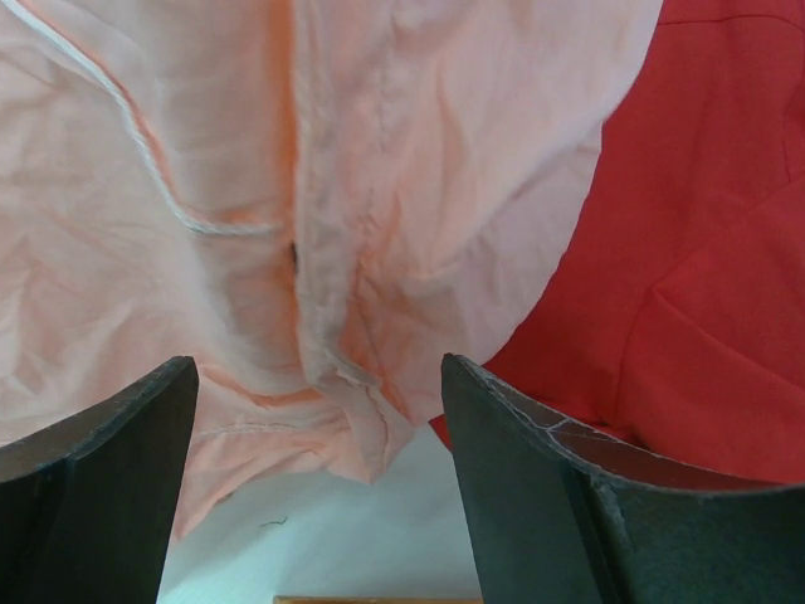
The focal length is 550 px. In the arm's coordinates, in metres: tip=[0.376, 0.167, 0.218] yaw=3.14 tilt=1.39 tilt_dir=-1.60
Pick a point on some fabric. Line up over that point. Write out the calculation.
Fabric: at (683, 342)
Going straight down, the gripper lands at: (286, 442)
Gap right in the image ~ 0.160 m
Gap up in the image ~ 0.036 m
Image right, in the arm's axes = (cos(yaw), sin(yaw)) = (cos(3.14), sin(3.14)) = (-1.000, 0.002)
Image up, in the arm's axes = (-sin(yaw), cos(yaw)) = (-0.002, -1.000)
Move = gap right * image right + gap up * image up = 0.160 * (-1.000, 0.002) + 0.036 * (-0.002, -1.000) = (-0.160, -0.036) m
Goal = tip + move = (0.376, 0.167) + (-0.160, -0.036) = (0.216, 0.131) m
Distance to move = sqrt((-0.160)**2 + (-0.036)**2) = 0.164 m
Lined up already (within 0.02 m)? 0.164 >= 0.02, so no
